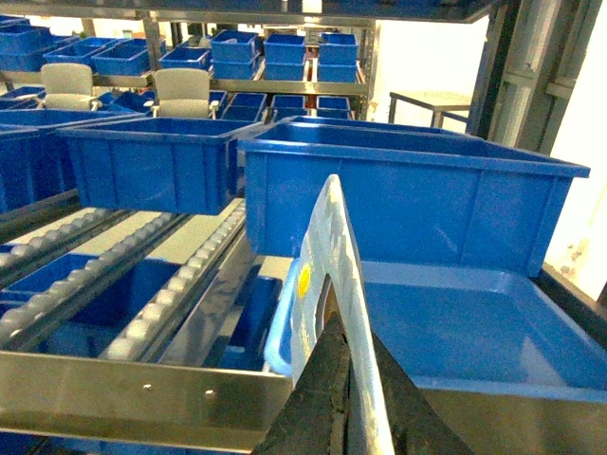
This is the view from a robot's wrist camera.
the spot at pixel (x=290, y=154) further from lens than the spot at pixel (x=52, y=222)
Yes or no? no
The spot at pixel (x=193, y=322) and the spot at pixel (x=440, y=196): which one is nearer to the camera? spot at pixel (x=193, y=322)
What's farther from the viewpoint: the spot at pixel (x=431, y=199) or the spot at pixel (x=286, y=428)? spot at pixel (x=431, y=199)
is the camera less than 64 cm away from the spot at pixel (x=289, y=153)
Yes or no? yes
